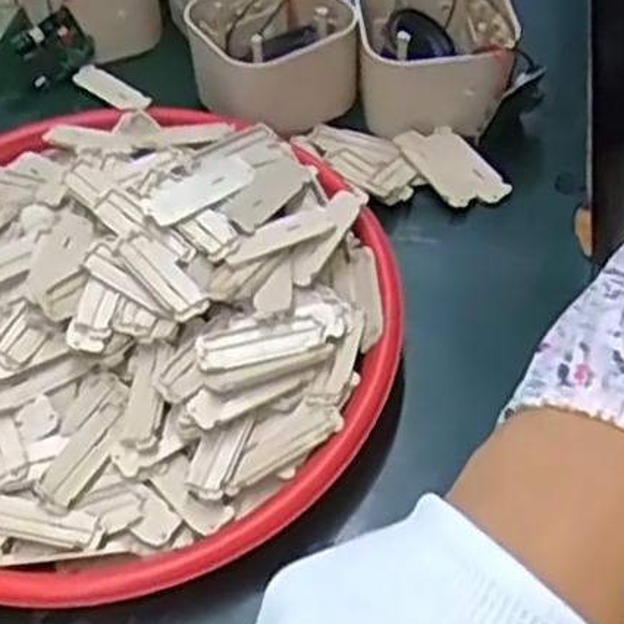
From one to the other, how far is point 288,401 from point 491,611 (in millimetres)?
211

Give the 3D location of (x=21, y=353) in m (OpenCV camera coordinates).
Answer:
(-0.136, 0.019, 0.434)

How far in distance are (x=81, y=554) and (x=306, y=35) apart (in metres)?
0.334

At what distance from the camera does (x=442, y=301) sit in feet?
1.648

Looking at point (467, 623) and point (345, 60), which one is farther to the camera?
point (345, 60)

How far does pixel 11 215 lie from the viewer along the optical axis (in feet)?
1.584

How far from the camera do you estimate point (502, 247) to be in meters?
0.521

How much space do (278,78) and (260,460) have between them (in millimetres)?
258

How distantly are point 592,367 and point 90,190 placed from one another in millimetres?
284

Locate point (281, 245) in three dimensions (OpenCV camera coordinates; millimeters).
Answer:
(-15, -32, 460)

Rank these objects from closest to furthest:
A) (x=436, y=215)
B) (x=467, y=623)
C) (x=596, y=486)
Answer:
1. (x=467, y=623)
2. (x=596, y=486)
3. (x=436, y=215)

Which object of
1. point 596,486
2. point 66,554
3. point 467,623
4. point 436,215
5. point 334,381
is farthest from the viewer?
point 436,215

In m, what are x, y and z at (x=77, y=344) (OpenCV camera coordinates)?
(-0.110, 0.015, 0.435)

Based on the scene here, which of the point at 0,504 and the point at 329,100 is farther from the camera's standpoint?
the point at 329,100

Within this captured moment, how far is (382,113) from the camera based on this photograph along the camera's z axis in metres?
0.564

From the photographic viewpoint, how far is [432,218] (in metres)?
0.530

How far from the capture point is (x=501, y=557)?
240 mm

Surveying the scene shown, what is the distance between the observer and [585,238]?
20.28 inches

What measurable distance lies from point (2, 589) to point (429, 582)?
0.686ft

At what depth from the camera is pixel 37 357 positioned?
43.6cm

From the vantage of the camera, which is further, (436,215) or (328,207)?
(436,215)

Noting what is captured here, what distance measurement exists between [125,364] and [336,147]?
201mm

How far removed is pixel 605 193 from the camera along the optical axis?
102.4cm
